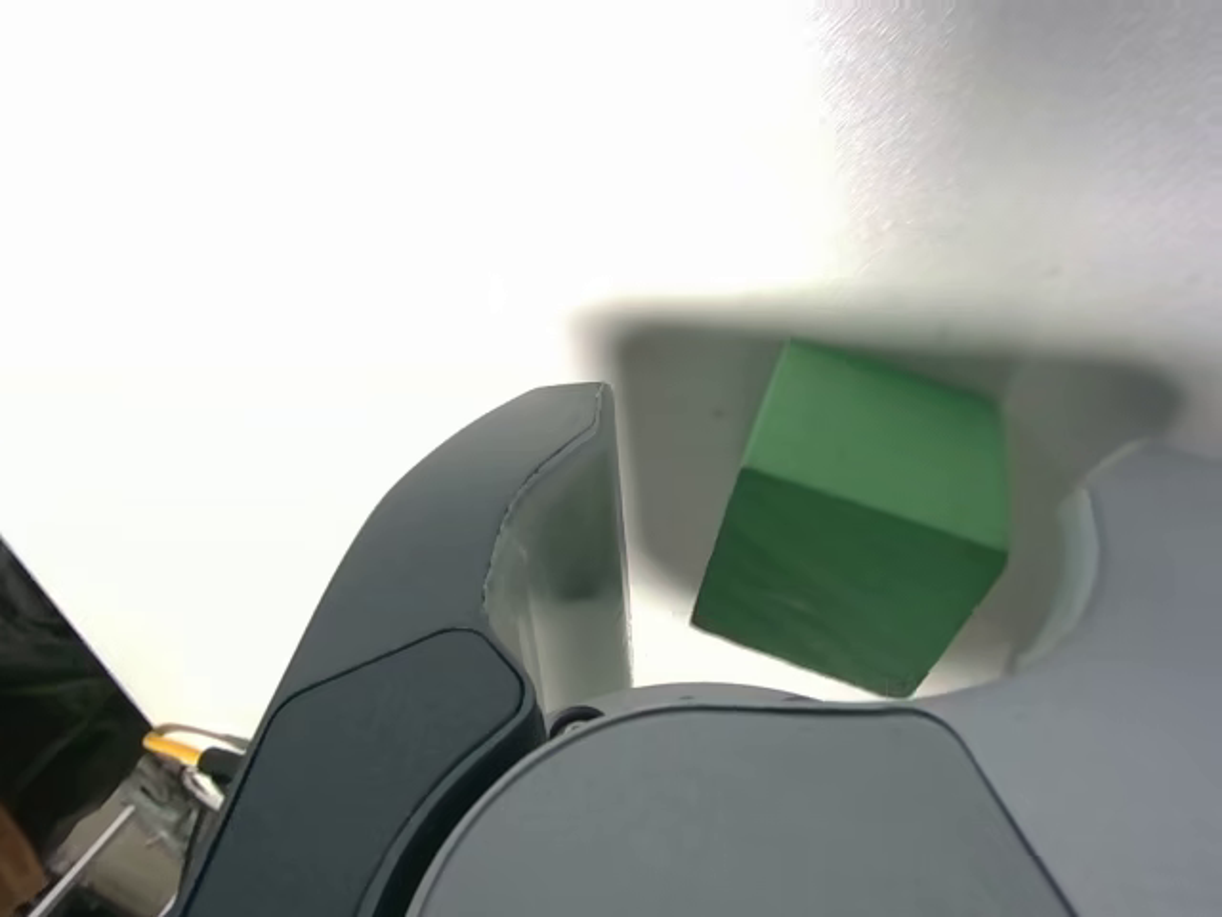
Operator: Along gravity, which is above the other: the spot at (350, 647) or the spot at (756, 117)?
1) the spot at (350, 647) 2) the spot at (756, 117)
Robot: 1
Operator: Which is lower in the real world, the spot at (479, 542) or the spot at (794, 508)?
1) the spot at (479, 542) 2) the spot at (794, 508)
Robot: 2
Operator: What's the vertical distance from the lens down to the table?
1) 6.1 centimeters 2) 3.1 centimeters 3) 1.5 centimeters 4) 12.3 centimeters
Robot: 4
